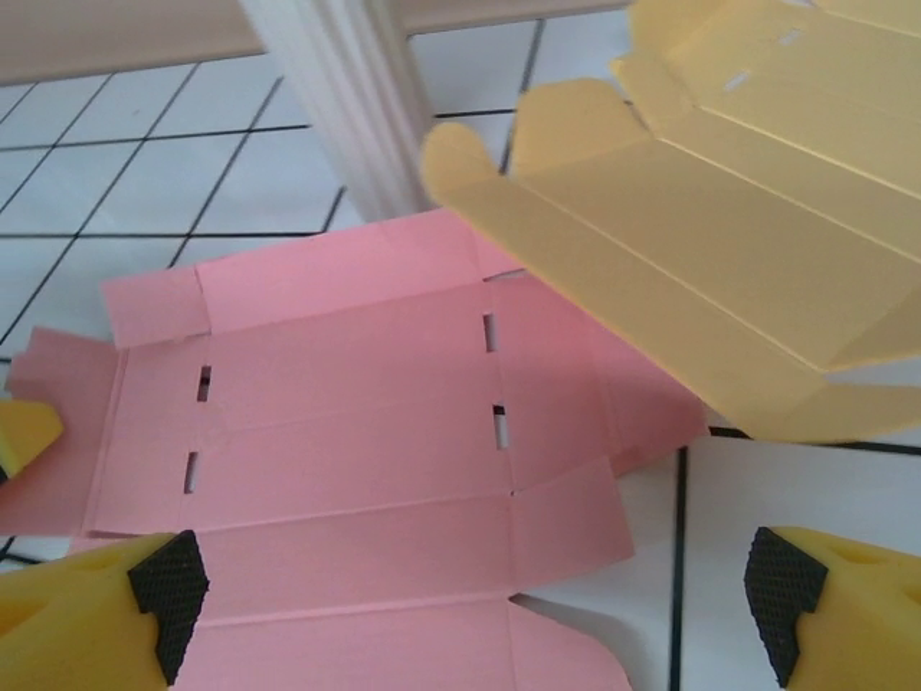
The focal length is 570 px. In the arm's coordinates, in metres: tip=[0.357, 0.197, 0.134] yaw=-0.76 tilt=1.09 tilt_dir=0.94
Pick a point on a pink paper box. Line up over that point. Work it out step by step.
Pink paper box: at (392, 438)
Where the gripper would land: (560, 657)
Error right in the image ≈ -0.064 m
Error up in the image ≈ 0.088 m
Image right, in the arm's axes = (cos(yaw), sin(yaw)) = (cos(-0.76), sin(-0.76)) = (0.725, -0.689)
Image up, in the arm's axes = (-sin(yaw), cos(yaw)) = (0.689, 0.725)
Move = error right × image right + error up × image up = -0.064 × (0.725, -0.689) + 0.088 × (0.689, 0.725) = (0.014, 0.108) m
New position = tip + move = (0.357, 0.197) + (0.014, 0.108) = (0.371, 0.305) m
Length of the move = √(0.014² + 0.108²) = 0.109 m
Already lined up (within 0.02 m)? 0.109 ≥ 0.02, so no
